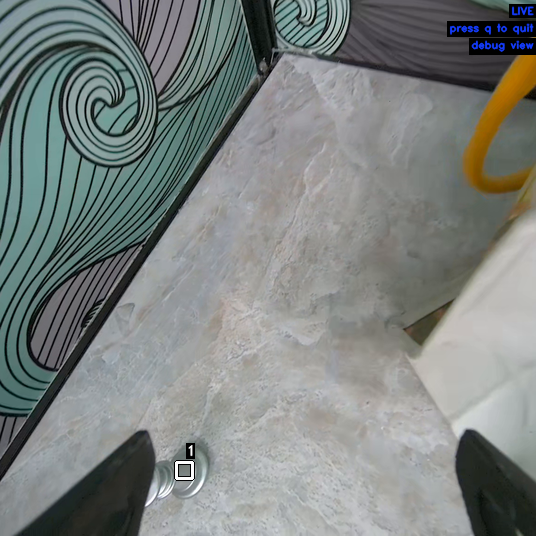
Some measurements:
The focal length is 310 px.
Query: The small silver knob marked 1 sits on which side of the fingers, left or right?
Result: left
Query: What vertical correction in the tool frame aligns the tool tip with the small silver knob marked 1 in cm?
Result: down: 15.2
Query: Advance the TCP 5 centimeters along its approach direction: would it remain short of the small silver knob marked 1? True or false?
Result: True
